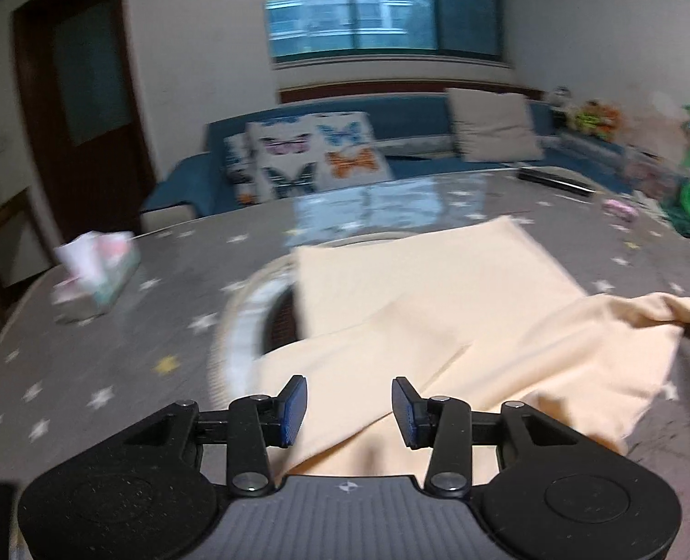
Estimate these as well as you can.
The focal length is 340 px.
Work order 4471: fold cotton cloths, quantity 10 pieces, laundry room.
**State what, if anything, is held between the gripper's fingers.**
The gripper's fingers are open and nothing is held between them.

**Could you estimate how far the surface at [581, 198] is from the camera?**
~51.5cm

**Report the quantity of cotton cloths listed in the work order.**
The work order lists 10 pieces.

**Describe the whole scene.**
A cream cloth lies spread and partly folded on a dark grey table decorated with stars, with an open gripper in the foreground. Behind the table is a blue sofa with a butterfly-patterned cushion and a plain pale one, below a window. A dark door stands on the left, and a tissue box sits on the left side of the table.

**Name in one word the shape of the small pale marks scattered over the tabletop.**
Star

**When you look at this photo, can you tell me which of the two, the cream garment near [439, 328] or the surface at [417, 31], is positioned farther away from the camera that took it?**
the surface at [417, 31]

